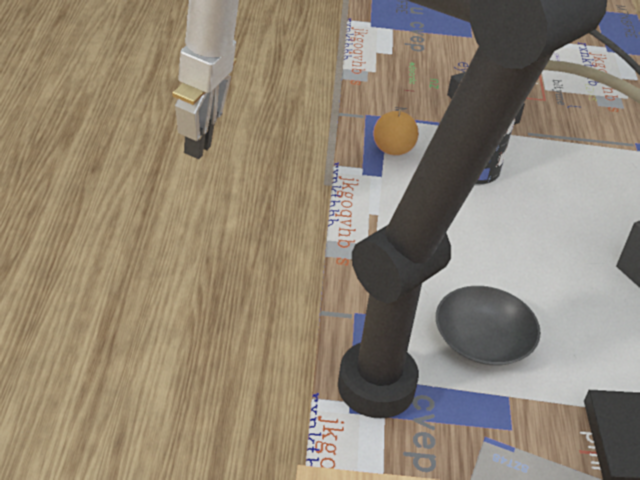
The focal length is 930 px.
<question>Who's farther from the camera here, the bowl at pixel (487, 325) or the surface at (249, 405)?</question>
<answer>surface at (249, 405)</answer>
<question>What's the camera depth reading for the surface at (634, 33)? Measure in cm. Just the number.</question>
<answer>155.8</answer>
<question>Compute the depth of the surface at (178, 263) in camera coordinates. Measure in cm. Just the number.</question>
<answer>214.5</answer>
<question>Could you tell me how far apart the surface at (249, 405) and the surface at (501, 293) really are? Measure in cm. Just the number.</question>
<answer>93.3</answer>
<question>Say the depth of the surface at (489, 173). Measure in cm. Just the number.</question>
<answer>120.6</answer>
